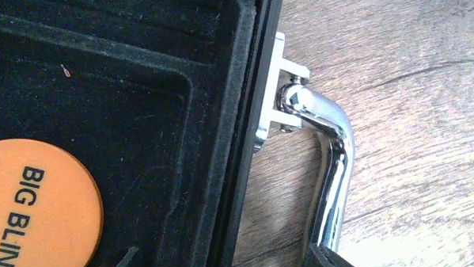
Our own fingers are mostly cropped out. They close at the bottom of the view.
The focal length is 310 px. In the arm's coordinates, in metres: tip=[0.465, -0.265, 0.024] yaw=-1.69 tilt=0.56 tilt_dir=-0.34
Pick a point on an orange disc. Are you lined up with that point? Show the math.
Orange disc: at (35, 207)
Going straight down, the gripper lands at: (225, 266)
Error right in the picture ≈ -0.057 m
Error up in the picture ≈ 0.018 m
Picture right, in the arm's axes = (cos(yaw), sin(yaw)) = (cos(-1.69), sin(-1.69)) = (-0.119, -0.993)
Picture up, in the arm's axes = (-sin(yaw), cos(yaw)) = (0.993, -0.119)
Move = error right × picture right + error up × picture up = -0.057 × (-0.119, -0.993) + 0.018 × (0.993, -0.119) = (0.025, 0.054) m
New position = tip + move = (0.465, -0.265) + (0.025, 0.054) = (0.490, -0.211) m
Length of the move = √(0.025² + 0.054²) = 0.060 m
Lined up (within 0.02 m)? 0.060 ≥ 0.02, so no
